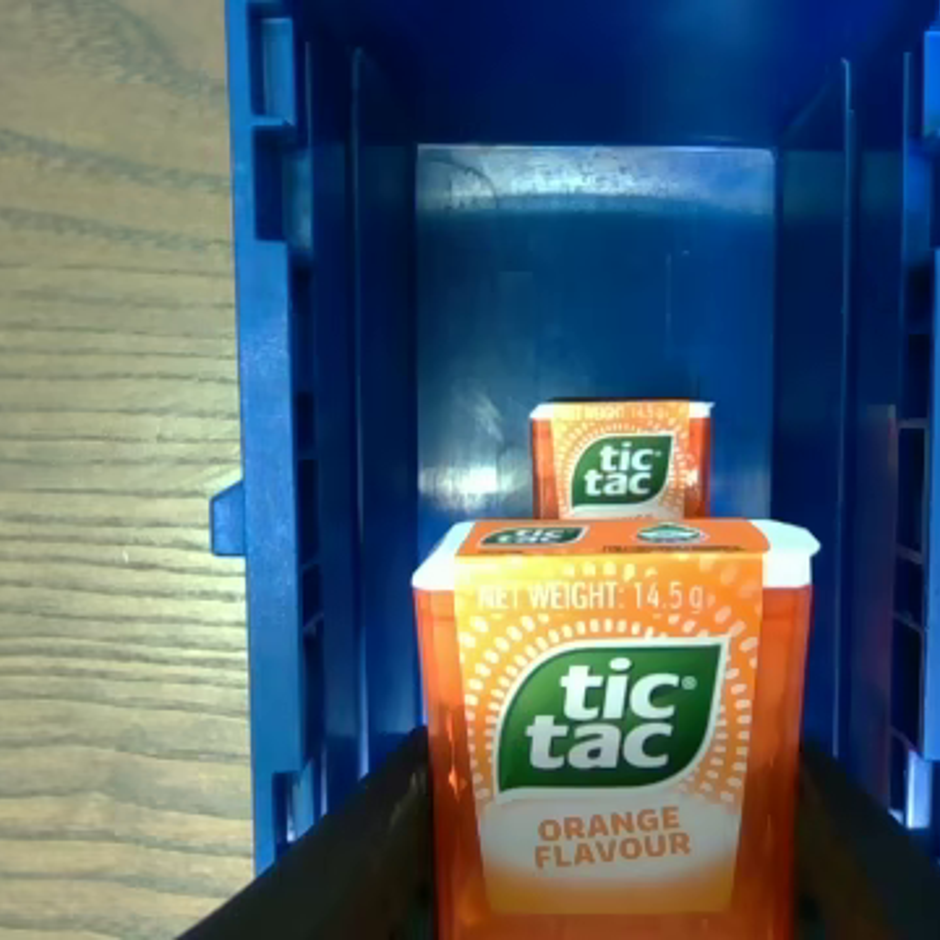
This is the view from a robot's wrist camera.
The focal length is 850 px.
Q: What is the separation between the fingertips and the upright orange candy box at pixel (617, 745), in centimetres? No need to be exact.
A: Measured from the fingertips, the upright orange candy box at pixel (617, 745) is 2 cm away.
